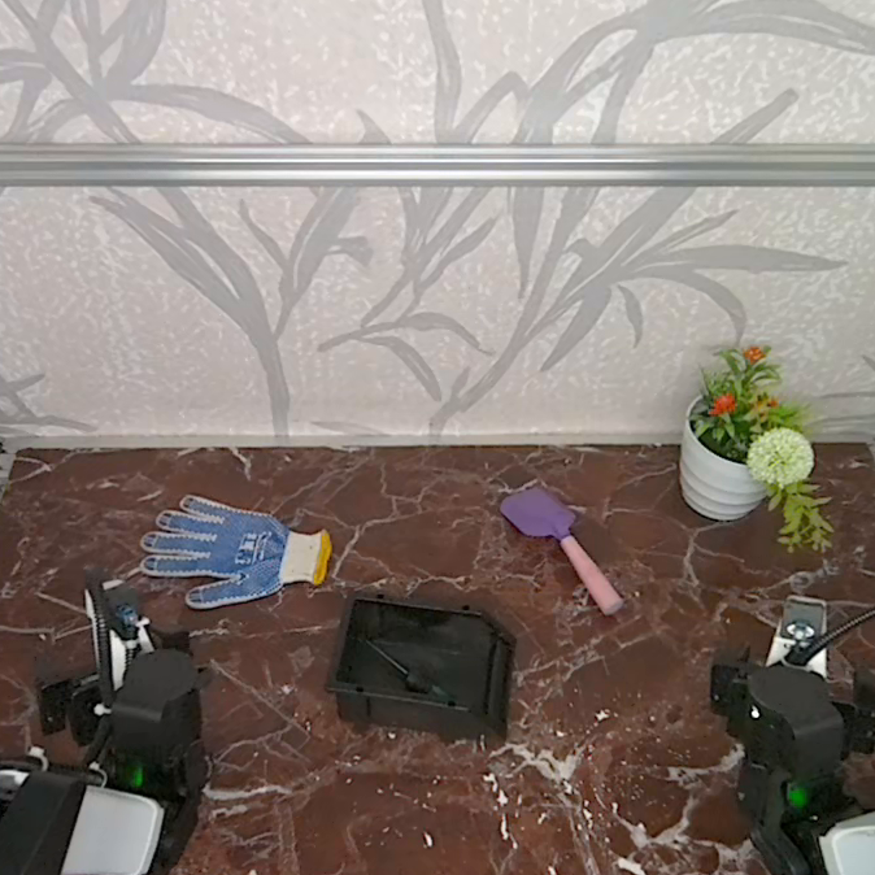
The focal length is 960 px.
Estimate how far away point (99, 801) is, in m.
0.60
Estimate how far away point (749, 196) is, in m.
1.02
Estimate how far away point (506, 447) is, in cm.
125.5
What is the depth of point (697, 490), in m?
1.12
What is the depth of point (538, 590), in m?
1.09
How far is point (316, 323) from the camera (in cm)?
114.3
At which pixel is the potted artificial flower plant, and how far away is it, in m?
(751, 447), 1.038 m
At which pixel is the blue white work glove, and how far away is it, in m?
(242, 556), 1.117 m
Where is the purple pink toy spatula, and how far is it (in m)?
(531, 508), 1.169 m
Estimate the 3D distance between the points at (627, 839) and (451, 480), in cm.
48.2
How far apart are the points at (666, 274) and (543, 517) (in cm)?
31.2
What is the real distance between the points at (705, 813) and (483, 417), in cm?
56.7
